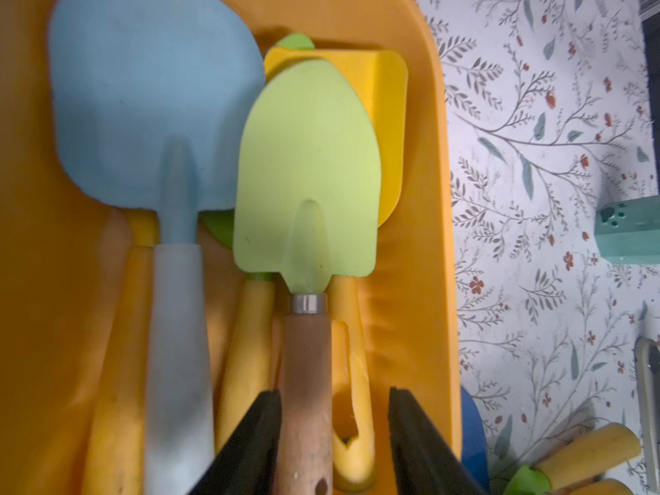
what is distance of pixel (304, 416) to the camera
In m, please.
0.113 m
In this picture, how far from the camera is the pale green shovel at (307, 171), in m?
0.130 m
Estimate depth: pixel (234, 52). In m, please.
0.120 m
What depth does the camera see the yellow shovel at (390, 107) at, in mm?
136 mm
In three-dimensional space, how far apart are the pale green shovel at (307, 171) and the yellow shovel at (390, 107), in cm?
5.1 cm
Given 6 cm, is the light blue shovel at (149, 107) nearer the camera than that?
no
